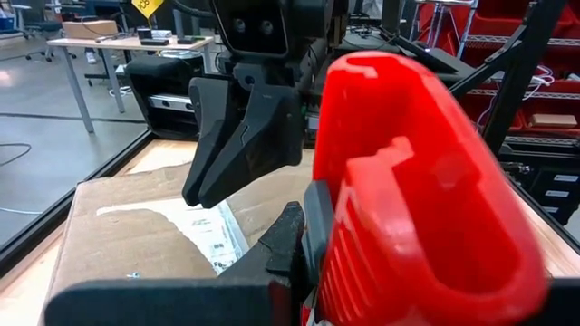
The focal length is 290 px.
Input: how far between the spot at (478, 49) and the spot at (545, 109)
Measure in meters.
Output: Straight line: 0.71 m.
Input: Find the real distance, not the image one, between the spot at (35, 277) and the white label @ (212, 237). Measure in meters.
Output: Somewhere around 0.27 m.
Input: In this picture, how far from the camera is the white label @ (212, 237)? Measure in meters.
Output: About 0.23 m from the camera.
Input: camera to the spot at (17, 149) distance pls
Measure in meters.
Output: Somewhere near 2.24 m.
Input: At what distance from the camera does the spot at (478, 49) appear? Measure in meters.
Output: It's 1.85 m away.
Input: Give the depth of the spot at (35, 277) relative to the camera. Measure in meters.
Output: About 0.34 m.
